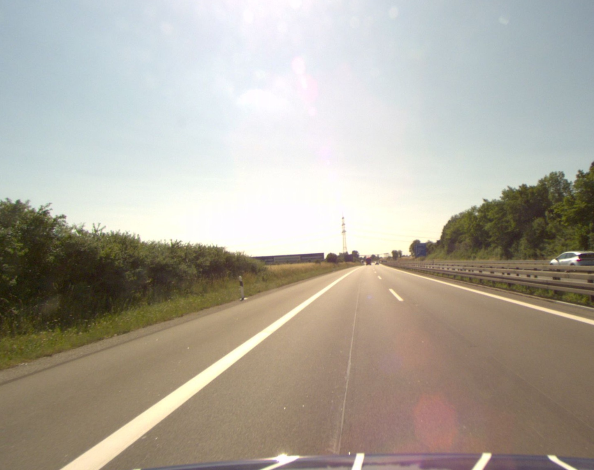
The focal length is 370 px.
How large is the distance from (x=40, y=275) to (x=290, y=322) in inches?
312

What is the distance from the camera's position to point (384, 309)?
11917 mm

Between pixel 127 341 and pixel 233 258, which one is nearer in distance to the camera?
pixel 127 341

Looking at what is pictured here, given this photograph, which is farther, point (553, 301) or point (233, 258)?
point (233, 258)

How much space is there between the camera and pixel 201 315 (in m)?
13.8

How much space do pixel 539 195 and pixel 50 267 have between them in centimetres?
5843

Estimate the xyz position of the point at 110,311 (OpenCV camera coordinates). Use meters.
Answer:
(-6.05, 2.62, 13.71)

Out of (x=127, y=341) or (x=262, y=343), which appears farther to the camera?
(x=127, y=341)

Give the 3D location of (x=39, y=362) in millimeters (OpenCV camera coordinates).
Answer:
(-4845, 2508, 8036)

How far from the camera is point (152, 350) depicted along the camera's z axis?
8026mm

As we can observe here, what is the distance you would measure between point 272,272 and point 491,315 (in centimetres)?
2892

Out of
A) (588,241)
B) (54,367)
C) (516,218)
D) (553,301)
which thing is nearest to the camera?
(54,367)

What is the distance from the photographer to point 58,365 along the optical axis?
24.6 feet

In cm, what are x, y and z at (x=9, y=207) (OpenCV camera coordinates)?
(-796, -70, 1239)

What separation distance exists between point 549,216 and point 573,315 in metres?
48.6

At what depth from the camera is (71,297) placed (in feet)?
42.4

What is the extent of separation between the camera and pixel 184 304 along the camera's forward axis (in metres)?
17.2

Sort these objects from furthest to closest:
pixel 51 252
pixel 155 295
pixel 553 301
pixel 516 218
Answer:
pixel 516 218, pixel 155 295, pixel 51 252, pixel 553 301

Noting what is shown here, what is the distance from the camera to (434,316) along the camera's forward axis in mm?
9870

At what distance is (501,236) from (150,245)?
205 feet

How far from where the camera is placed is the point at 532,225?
50401mm

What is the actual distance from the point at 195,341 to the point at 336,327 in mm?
3319

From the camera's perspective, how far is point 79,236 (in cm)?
1424
